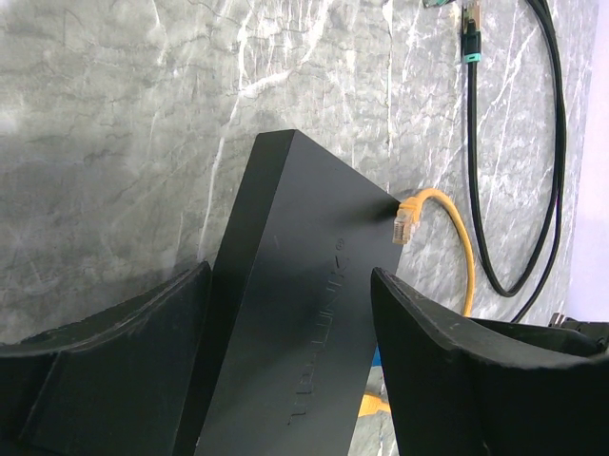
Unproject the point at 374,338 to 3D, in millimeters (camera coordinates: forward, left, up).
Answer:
(201, -38, -58)

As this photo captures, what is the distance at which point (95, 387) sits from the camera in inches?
2.77

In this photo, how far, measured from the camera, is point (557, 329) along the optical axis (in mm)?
149

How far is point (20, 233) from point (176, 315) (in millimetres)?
52

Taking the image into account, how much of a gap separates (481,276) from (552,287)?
0.319 metres

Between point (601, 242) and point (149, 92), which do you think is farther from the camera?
point (601, 242)

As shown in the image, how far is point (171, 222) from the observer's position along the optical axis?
0.141 meters

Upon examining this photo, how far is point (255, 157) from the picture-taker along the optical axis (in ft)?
0.521

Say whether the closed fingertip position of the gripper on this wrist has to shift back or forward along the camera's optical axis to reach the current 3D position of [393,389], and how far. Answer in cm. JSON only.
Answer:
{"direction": "back", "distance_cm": 3.9}

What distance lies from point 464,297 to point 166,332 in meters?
0.305

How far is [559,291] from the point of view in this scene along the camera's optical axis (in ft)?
2.079

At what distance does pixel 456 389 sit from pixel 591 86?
776 millimetres

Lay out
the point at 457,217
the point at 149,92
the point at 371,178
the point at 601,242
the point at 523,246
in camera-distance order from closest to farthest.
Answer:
the point at 149,92
the point at 371,178
the point at 457,217
the point at 523,246
the point at 601,242

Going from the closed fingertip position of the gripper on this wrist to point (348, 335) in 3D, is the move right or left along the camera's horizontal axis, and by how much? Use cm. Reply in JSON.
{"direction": "right", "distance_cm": 2.8}

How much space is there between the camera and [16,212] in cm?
10.8

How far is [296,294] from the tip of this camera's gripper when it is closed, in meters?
0.012

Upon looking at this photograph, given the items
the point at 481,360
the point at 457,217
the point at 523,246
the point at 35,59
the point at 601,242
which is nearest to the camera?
the point at 481,360

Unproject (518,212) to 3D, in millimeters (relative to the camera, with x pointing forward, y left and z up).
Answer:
(425, -247, 21)

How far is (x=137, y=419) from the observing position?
88mm

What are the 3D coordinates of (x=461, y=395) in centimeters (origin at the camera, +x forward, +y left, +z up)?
(6.4, -2.7, -2.9)

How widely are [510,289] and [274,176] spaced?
0.397 metres

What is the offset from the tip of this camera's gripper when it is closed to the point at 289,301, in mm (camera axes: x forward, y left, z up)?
(4, 0, -12)

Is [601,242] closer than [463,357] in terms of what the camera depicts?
No

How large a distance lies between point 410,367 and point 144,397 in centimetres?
6.7

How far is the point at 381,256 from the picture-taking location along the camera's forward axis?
196mm

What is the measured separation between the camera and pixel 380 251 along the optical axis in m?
0.195

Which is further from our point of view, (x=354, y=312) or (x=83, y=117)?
(x=354, y=312)
